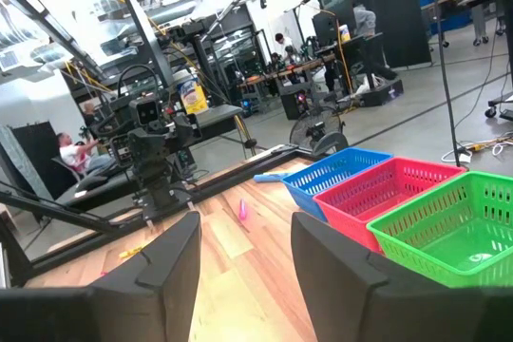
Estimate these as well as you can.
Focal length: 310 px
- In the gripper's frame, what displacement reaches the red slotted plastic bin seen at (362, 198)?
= Right: 202mm, down: 139mm, forward: 320mm
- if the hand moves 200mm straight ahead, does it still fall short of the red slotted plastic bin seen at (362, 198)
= Yep
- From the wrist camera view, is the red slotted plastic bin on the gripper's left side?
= Nope
